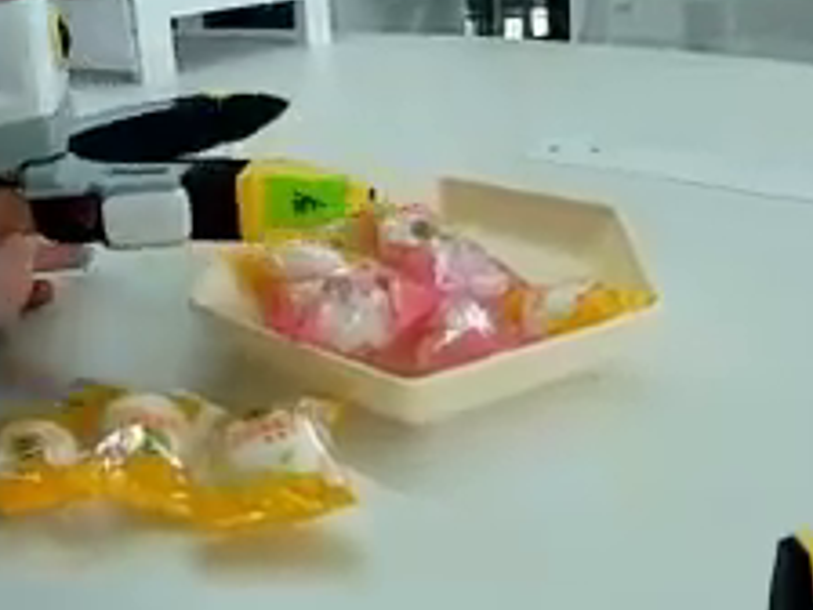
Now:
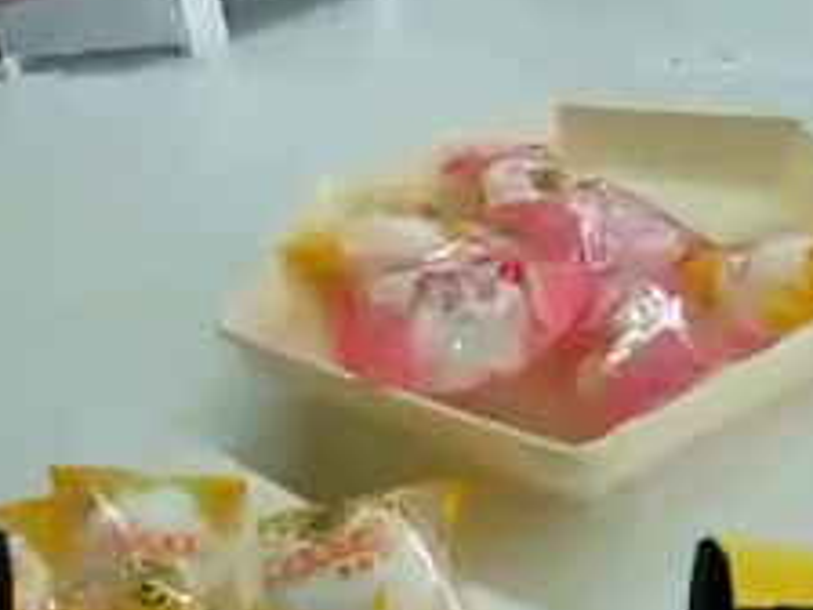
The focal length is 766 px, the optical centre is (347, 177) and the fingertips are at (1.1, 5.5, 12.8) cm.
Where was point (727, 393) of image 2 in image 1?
[509, 370]
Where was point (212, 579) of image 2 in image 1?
[186, 443]
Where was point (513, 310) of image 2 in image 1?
[381, 306]
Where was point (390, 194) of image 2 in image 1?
[309, 228]
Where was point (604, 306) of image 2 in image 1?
[440, 311]
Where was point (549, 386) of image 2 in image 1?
[401, 354]
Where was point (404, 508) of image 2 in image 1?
[305, 411]
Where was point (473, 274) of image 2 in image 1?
[360, 284]
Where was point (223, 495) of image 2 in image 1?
[188, 404]
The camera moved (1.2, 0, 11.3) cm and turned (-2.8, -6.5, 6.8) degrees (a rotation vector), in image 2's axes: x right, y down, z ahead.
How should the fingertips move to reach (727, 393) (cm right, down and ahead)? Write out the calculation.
Same point in image 1: (509, 370)
Lens distortion: too large to triangulate
Depth by eye ≈ 15.2 cm
Right of the camera ≈ 8.5 cm
Down from the camera ≈ 4.9 cm
Offset = (right, down, depth) - fingertips = (8.5, 4.9, 15.2) - (1.1, 5.5, 12.8) = (7.4, -0.6, 2.4) cm
Between the fingers? no
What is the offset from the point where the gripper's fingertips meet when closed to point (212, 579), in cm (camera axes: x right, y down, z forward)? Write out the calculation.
Same point in image 1: (186, 443)
Lens distortion: too large to triangulate
Depth by eye ≈ 14.0 cm
Right of the camera ≈ -2.8 cm
Down from the camera ≈ 8.2 cm
Offset = (right, down, depth) - fingertips = (-2.8, 8.2, 14.0) - (1.1, 5.5, 12.8) = (-3.9, 2.7, 1.2) cm
Between the fingers? no
